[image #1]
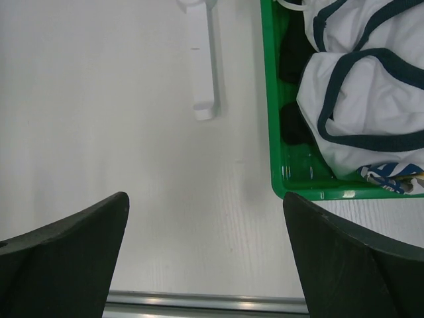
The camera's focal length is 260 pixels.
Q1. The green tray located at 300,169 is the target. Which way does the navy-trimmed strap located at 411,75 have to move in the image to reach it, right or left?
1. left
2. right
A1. 1

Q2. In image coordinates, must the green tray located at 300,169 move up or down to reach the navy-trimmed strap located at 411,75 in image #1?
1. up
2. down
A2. 1

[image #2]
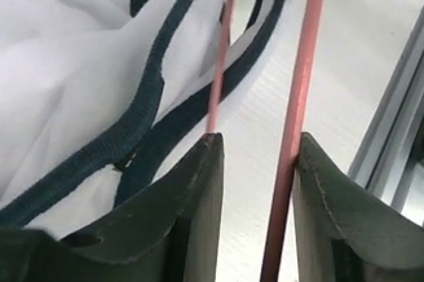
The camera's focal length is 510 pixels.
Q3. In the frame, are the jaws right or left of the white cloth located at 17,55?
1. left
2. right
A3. 2

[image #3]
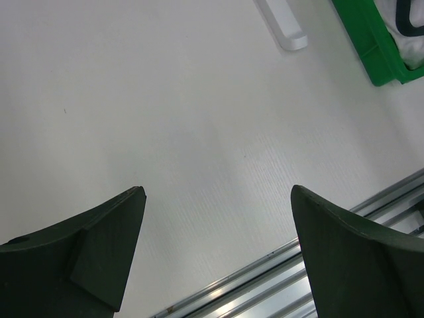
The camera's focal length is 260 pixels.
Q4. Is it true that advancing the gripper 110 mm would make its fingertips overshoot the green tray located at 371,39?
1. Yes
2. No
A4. 2

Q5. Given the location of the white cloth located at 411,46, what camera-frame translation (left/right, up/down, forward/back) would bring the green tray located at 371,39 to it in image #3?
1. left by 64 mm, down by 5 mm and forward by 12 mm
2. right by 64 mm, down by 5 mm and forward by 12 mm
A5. 2

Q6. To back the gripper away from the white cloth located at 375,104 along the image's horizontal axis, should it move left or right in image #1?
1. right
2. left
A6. 2

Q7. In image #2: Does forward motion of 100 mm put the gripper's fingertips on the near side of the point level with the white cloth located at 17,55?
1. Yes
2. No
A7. 2

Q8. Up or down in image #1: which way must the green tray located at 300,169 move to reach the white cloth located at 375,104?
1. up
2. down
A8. 1

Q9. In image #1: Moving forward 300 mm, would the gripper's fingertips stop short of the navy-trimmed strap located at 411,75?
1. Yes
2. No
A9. 2

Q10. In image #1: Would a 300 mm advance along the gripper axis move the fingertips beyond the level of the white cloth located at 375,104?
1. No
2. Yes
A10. 2

